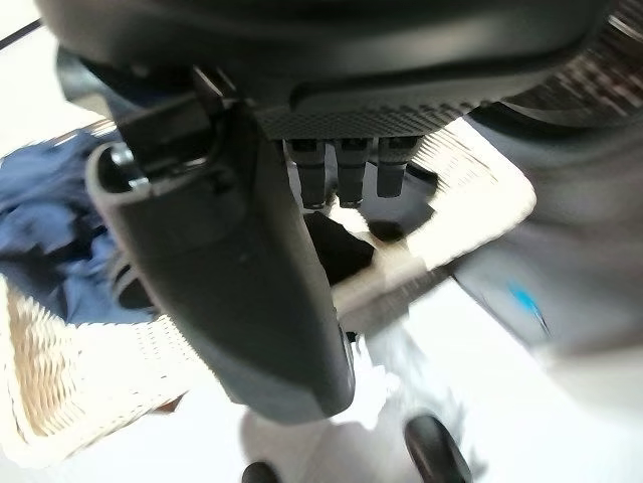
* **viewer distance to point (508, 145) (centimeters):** 32
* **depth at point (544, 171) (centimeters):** 31
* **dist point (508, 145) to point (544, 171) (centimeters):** 4
